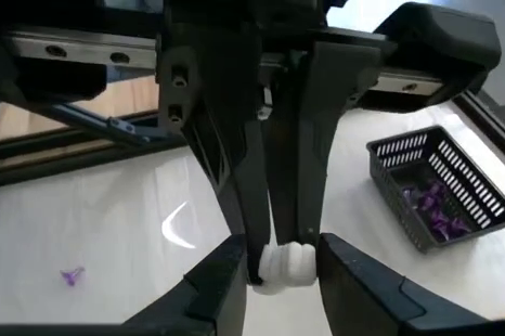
The black basket at column 438, row 189 doesn't move, so does the white trinket at column 286, row 266 have to travel farther from the camera or closer to the camera to get to it? -> farther
Would the black basket at column 438, row 189 turn out narrow enough for fingers spreading to 7.6 inches? Answer yes or no. -> Yes.
Say right or left: which way should the black basket at column 438, row 189 move to be centred horizontally in this photo? -> left
is the black basket at column 438, row 189 left or right of the white trinket at column 286, row 266 in this picture? -> right
Which vertical direction in the image is the black basket at column 438, row 189 from the white trinket at column 286, row 266? Answer up or down. -> up
